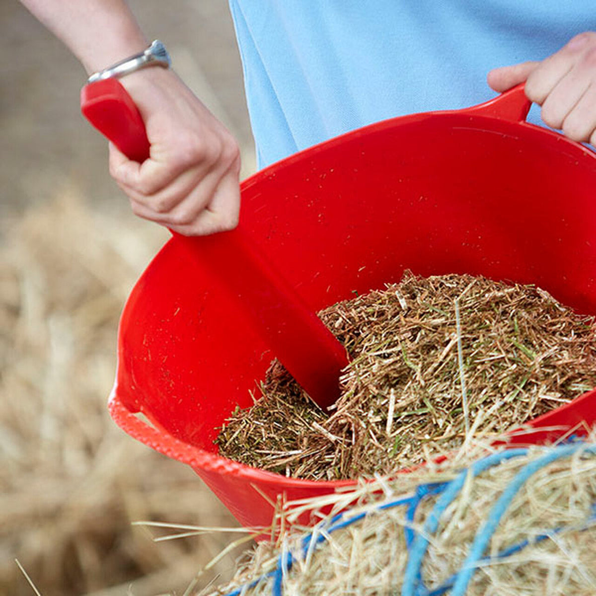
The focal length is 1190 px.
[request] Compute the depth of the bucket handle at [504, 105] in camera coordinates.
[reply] 86.0 cm
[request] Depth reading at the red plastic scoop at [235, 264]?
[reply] 81.7 cm
